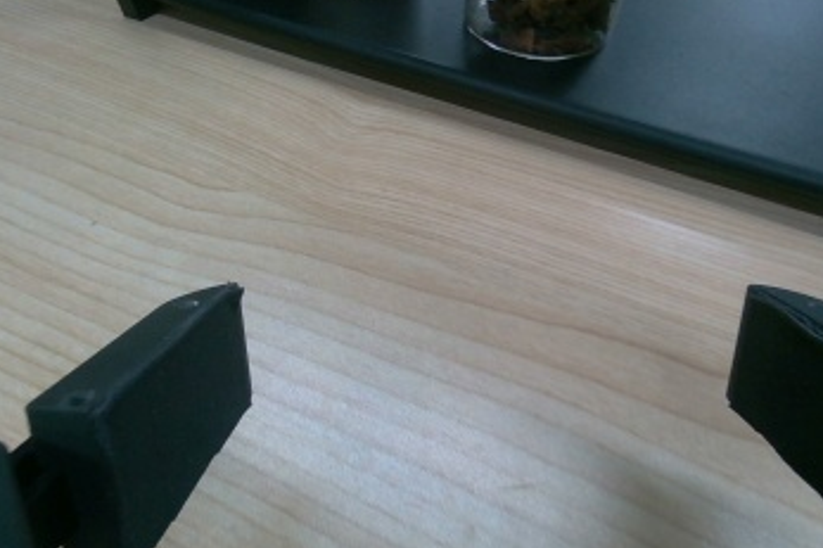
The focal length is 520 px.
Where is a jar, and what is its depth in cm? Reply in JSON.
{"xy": [541, 22], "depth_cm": 19.7}
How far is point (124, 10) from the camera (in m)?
0.232
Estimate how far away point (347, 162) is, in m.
0.176
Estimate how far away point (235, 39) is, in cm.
22.5
